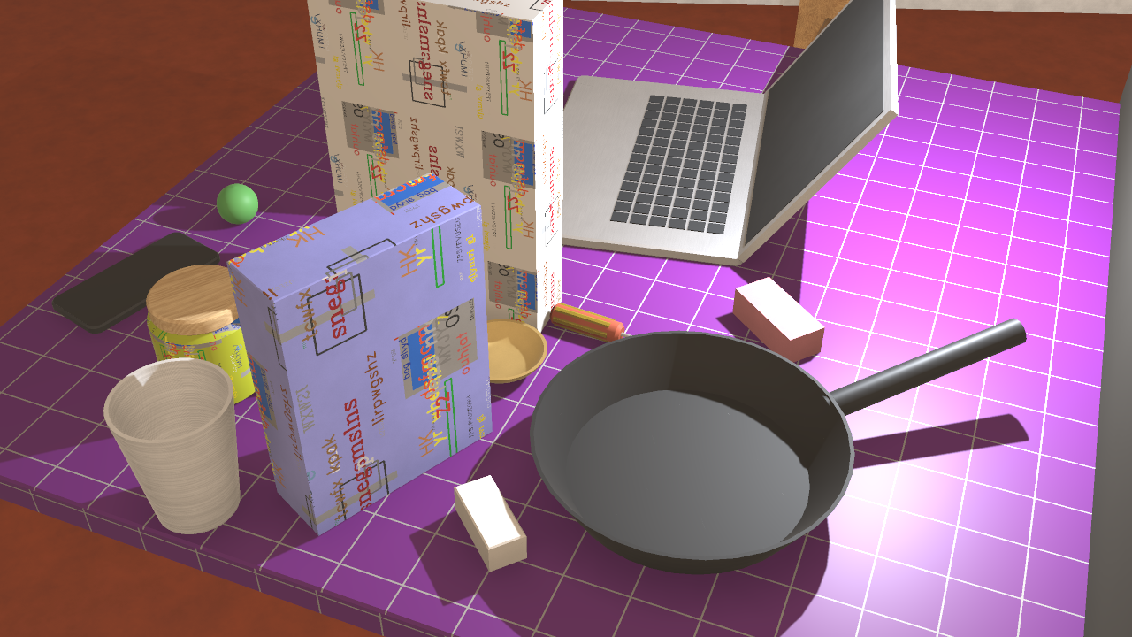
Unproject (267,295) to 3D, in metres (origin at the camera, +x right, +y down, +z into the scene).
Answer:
(-0.183, -0.014, 0.717)

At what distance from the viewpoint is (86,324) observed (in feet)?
3.359

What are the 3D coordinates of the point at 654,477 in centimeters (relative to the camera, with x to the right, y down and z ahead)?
(6.8, 12.1, 88.9)

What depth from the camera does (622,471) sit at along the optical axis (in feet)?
2.933

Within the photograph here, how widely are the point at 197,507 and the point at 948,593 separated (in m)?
0.531

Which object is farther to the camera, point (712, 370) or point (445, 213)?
point (712, 370)

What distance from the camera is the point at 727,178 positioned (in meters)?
1.205

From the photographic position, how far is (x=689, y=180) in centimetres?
120.1

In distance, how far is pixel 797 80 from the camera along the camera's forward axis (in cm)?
126.4

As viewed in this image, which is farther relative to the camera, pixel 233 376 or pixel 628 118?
pixel 628 118

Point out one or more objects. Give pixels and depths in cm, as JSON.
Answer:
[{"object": "pan", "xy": [711, 442], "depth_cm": 91.8}, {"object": "ball", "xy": [237, 203], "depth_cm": 113.3}]

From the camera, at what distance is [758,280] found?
42.96 inches

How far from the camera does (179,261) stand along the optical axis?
109.7 centimetres

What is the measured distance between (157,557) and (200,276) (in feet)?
3.311

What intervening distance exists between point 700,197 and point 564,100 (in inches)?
10.46

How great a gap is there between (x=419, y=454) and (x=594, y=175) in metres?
0.437

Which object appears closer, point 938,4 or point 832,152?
point 832,152

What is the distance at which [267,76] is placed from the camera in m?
3.035
